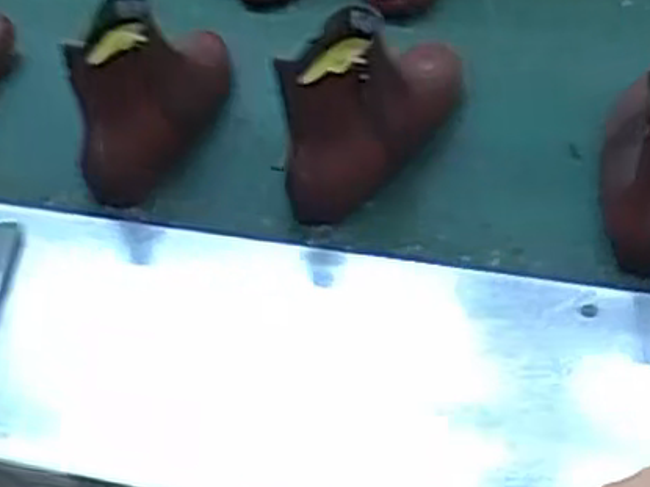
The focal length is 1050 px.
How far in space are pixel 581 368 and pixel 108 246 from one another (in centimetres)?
36.4

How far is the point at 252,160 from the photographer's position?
918 mm

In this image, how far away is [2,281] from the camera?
0.777 meters

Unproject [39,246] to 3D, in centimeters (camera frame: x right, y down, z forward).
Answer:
(-21.1, 0.2, 79.9)

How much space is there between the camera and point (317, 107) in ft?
2.517

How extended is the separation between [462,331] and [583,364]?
8.2 cm

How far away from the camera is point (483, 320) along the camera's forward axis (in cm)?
69.9

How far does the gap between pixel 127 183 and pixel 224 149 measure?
3.82 inches

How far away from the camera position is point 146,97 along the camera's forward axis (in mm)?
870

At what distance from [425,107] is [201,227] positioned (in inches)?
8.77

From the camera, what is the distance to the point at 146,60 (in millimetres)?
861

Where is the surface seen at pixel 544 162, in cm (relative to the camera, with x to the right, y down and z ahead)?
(18.4, -6.8, 86.6)

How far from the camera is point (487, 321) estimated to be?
69.7 cm

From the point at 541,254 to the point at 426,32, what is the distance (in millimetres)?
368

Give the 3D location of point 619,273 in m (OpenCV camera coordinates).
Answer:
(0.214, 0.022, 0.748)

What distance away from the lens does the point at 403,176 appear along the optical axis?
0.863 metres

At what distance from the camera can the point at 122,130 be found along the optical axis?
85.3cm

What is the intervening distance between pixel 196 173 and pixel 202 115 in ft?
0.208
